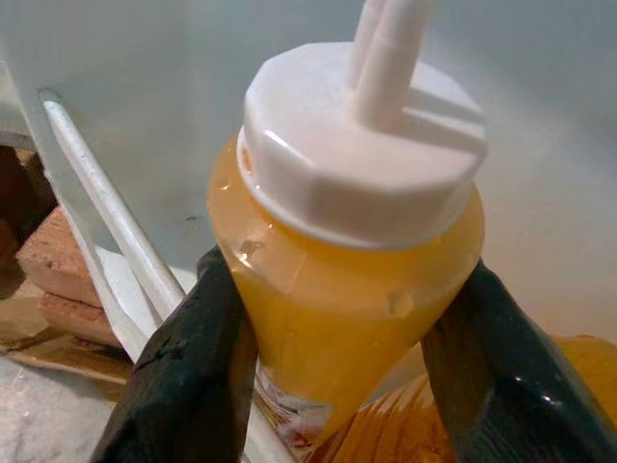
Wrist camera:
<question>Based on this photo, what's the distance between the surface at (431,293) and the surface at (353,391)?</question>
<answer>Approximately 1.3 inches.</answer>
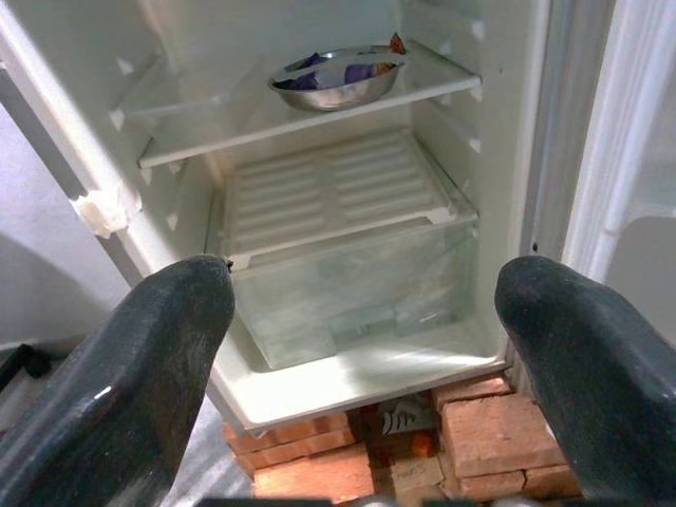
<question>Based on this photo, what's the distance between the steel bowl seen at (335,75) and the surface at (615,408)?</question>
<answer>Approximately 18.0 inches.</answer>
